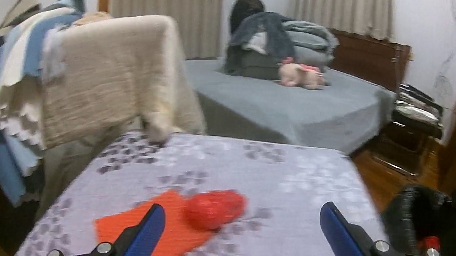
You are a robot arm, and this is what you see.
- In the real world, how wide is the red crumpled plastic bag in cm? No need to be exact. Number only.
= 5
- Say how far the red crumpled plastic bag at (214, 210) is from the flat orange cloth at (178, 238). Give it in cm. No need to be exact. Number only.
= 6
- From where this photo was taken, how far away is the red crumpled plastic bag in cm? No need to be exact. Number only.
= 24
